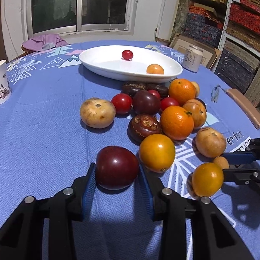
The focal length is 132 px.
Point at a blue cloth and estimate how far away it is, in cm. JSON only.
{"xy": [22, 143], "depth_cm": 14.2}
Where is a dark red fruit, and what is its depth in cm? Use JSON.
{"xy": [117, 167], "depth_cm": 9.9}
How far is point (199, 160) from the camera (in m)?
0.147
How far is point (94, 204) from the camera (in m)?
0.107
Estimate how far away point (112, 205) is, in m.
0.109
